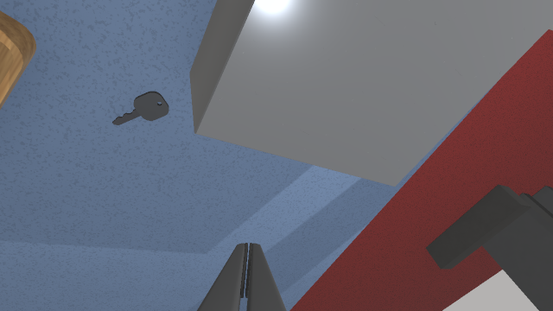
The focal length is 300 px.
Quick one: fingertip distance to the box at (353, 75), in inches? 4.8 in.
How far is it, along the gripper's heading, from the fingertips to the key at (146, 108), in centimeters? 14.3 cm.
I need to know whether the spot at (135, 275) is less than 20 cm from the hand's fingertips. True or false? False.
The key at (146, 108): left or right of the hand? Left.
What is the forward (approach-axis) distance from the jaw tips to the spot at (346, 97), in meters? 0.085 m.
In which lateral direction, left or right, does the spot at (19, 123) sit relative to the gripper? Left.
